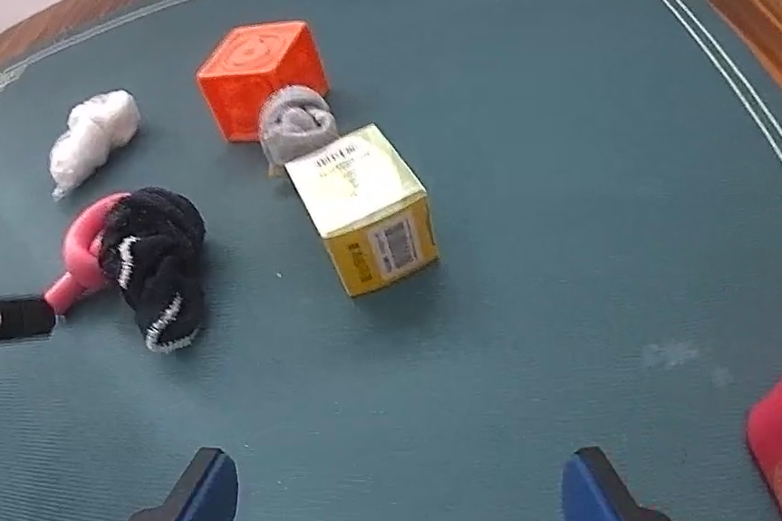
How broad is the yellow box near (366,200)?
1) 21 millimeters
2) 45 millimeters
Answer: 2
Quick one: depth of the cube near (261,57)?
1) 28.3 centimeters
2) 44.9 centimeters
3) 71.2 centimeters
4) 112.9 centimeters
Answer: 1
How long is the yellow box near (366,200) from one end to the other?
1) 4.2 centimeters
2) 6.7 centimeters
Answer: 2
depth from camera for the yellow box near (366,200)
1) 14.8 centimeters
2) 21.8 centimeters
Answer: 2
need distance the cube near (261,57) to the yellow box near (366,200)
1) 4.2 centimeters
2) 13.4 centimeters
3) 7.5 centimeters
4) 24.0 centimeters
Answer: 2
